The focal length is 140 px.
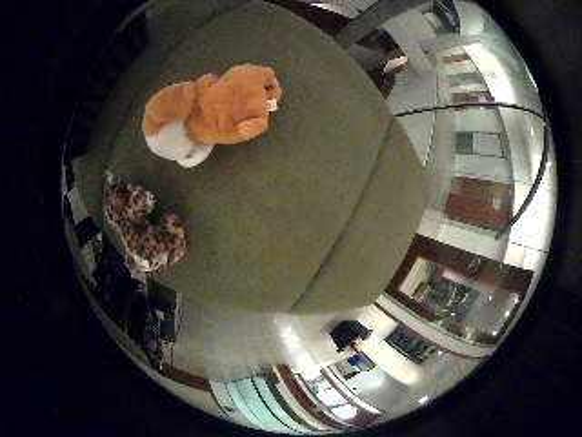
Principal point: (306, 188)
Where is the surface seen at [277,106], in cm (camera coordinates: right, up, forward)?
(-5.5, 13.9, 21.6)

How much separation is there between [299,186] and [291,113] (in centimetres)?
13.5

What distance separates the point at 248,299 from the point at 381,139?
0.536 m

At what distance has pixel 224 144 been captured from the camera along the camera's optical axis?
0.186 meters

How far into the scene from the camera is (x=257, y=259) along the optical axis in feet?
0.776

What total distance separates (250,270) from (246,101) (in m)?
0.283

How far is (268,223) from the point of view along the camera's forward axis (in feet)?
0.778

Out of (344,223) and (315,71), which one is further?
(344,223)

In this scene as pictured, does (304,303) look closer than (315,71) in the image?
No

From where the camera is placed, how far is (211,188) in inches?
7.35

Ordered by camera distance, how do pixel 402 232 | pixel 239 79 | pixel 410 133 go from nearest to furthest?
pixel 239 79, pixel 402 232, pixel 410 133

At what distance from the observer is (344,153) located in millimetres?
295

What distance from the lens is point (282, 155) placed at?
0.233m

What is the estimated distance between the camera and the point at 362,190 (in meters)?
0.340

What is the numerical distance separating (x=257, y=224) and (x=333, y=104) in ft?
0.939

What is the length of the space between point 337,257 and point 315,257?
0.231ft

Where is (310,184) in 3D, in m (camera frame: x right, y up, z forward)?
(0.003, 0.002, 0.265)

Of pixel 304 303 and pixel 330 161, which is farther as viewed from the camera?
pixel 304 303

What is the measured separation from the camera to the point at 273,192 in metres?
0.234

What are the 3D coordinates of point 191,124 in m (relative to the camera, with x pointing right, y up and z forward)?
(-0.120, 0.063, 0.105)

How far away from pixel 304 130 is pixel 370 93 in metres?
0.244

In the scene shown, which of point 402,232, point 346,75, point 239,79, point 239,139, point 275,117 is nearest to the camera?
point 239,79

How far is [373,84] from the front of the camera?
0.319m
